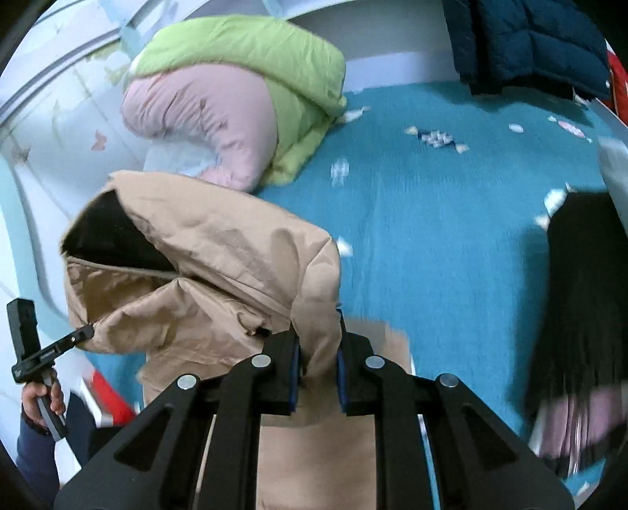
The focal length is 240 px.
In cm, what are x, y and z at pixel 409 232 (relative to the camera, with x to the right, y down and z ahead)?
(14.7, -3.6, 35.1)

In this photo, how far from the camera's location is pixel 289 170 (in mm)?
545

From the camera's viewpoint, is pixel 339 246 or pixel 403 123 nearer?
pixel 339 246

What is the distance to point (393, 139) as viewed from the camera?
0.507m

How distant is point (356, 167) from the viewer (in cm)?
49.2

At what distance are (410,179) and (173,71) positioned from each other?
1.947ft

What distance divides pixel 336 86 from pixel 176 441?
71.0cm

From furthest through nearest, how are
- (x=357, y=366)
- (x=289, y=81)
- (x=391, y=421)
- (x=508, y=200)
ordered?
(x=289, y=81)
(x=508, y=200)
(x=357, y=366)
(x=391, y=421)

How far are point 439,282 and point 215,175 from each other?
50.9 cm

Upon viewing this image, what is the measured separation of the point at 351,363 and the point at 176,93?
591 millimetres

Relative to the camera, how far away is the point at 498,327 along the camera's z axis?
0.220 metres

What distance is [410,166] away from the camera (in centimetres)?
43.4

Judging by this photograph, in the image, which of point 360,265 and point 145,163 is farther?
point 145,163

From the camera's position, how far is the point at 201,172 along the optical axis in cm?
54.7

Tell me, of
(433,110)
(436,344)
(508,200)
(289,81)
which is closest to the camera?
(436,344)

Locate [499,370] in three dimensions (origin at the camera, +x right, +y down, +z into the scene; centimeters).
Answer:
(21.2, 13.1, 19.2)

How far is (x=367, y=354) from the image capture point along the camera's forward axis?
8.4 centimetres

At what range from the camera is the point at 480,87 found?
42.7cm

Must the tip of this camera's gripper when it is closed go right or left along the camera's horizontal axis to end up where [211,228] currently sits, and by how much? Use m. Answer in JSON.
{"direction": "left", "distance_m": 0.058}

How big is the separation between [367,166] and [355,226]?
0.169 m

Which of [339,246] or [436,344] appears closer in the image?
[436,344]

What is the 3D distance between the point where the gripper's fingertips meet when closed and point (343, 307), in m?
0.199

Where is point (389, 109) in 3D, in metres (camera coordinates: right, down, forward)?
(0.229, -0.441, 0.609)

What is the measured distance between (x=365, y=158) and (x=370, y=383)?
50.9 centimetres

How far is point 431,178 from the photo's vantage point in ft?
1.300

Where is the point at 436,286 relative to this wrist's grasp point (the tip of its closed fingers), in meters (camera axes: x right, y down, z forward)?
(0.159, 0.004, 0.158)

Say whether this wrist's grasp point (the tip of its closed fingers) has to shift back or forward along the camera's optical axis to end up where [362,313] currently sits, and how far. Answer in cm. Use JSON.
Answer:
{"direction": "forward", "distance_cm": 17.8}
